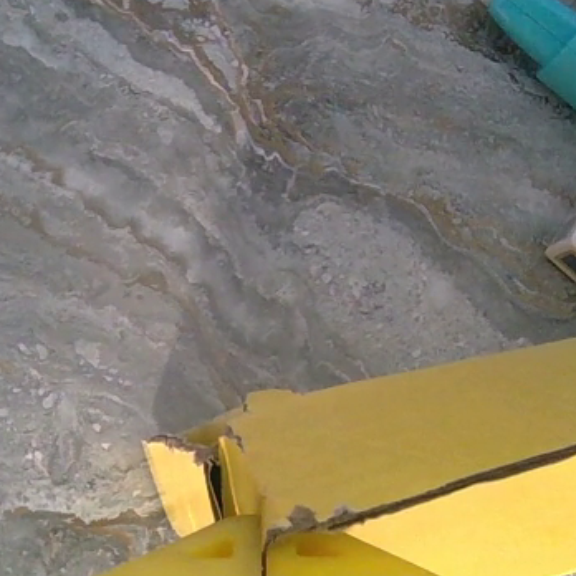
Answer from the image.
Q1. Counting pixel columns from the left edge, does the paper box at (512, 470) come after the middle column?
A1. yes

Q2. To push the paper box at (512, 470) off the farther of the photo's left and right edges, which side of it do I poke, left or right?
A2. right

